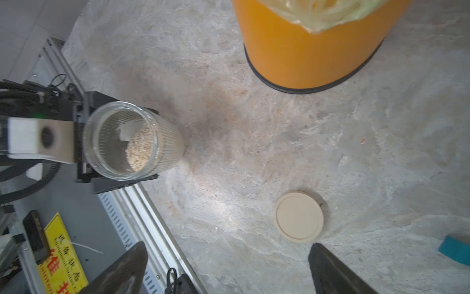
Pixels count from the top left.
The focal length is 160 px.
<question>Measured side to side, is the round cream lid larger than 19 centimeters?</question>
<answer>No</answer>
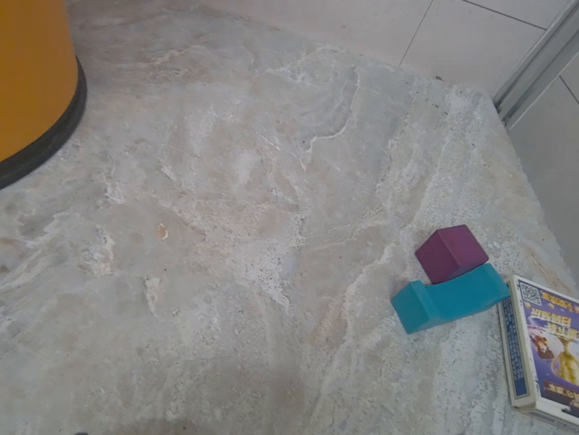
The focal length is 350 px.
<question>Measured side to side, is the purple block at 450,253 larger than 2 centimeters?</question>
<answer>Yes</answer>
